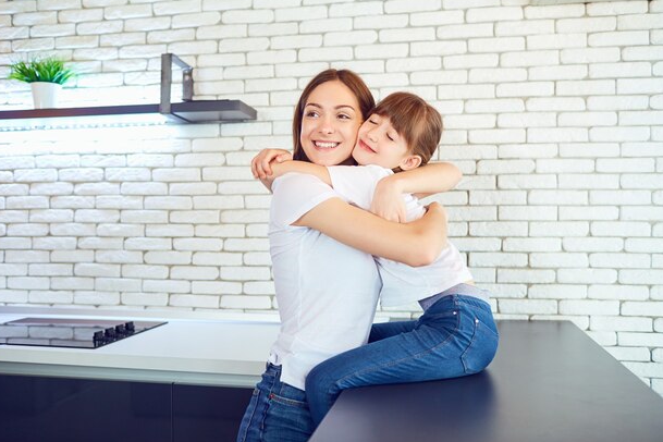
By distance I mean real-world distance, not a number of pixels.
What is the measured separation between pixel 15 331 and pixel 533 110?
2287 mm

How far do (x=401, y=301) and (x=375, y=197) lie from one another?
0.29 metres

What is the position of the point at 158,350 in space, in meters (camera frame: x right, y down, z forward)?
(-0.59, 0.44, 1.89)

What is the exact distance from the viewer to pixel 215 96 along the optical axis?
253 centimetres

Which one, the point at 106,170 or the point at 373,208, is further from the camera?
the point at 106,170

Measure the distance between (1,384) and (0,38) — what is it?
1752 millimetres

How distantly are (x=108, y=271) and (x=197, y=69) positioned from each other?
3.40 ft

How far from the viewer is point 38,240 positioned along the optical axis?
267 centimetres

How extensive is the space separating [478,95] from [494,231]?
23.0 inches

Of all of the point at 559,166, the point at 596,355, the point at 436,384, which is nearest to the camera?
the point at 436,384

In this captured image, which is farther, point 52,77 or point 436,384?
point 52,77

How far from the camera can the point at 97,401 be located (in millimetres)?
1857

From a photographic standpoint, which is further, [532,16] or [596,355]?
[532,16]

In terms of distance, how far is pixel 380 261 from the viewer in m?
1.46

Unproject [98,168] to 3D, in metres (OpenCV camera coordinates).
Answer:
(-1.11, -0.25, 2.63)

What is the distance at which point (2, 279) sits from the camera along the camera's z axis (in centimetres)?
269

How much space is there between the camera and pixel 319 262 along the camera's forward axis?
4.49 feet

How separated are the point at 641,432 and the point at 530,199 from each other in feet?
4.64

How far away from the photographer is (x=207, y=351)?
6.24 feet

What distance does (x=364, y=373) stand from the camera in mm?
1269

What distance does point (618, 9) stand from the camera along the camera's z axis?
2.27 metres

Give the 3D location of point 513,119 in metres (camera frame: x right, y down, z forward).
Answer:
(0.77, -0.43, 2.34)

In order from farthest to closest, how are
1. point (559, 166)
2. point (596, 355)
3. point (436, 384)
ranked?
point (559, 166) → point (596, 355) → point (436, 384)
